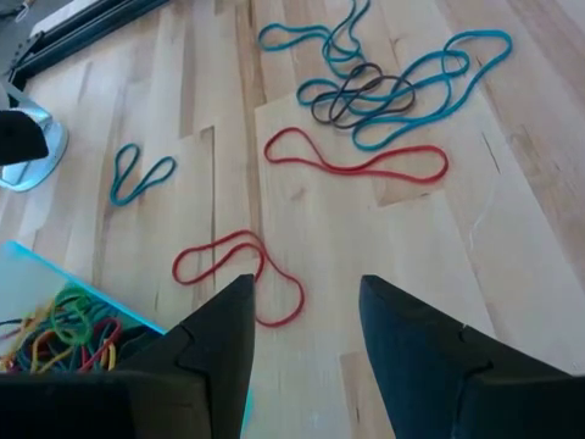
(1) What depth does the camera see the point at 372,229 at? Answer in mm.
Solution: 269
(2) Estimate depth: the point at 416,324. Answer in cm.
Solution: 7.6
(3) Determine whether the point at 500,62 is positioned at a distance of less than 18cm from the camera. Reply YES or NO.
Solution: NO
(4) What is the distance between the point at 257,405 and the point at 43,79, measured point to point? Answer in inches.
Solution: 24.0
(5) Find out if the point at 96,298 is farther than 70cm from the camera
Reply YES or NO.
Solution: NO
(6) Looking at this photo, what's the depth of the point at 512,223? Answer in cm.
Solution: 23.7
